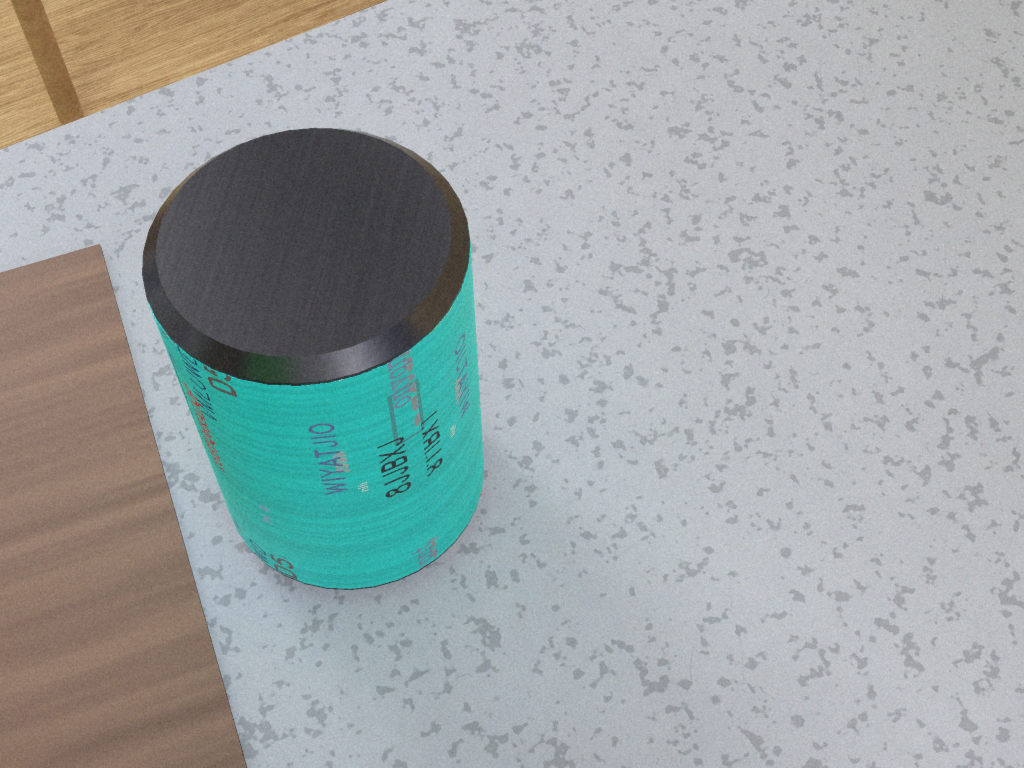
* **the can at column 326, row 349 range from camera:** 290 mm
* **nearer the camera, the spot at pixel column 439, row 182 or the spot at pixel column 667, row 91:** the spot at pixel column 439, row 182
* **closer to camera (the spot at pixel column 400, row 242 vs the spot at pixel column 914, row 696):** the spot at pixel column 400, row 242
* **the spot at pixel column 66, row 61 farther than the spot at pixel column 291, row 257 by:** 1263 mm
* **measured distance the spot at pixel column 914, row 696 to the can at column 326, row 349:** 184 mm
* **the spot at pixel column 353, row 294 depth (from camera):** 298 mm
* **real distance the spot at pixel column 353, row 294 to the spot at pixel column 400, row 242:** 17 mm
